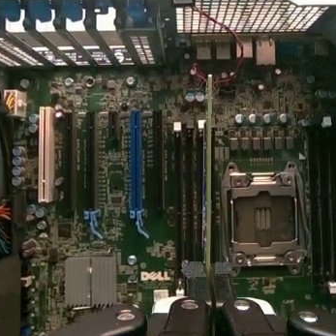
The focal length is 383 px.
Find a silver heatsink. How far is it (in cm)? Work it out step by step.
Position in the image: (91, 282)
Opposite edges: (65, 281), (116, 281)
Size in pixels = 116 - 65 = 51 px
True size ≈ 4.5 cm
Depth = focal length · true size / size in pixels = 383 · 4.5 / 51 = 33.8 cm
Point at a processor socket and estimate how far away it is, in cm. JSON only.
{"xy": [267, 214], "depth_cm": 35.2}
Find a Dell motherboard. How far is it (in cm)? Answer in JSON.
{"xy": [157, 261], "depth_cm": 34.8}
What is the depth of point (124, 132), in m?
0.358
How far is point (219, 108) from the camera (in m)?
0.361
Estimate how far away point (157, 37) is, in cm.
27.3
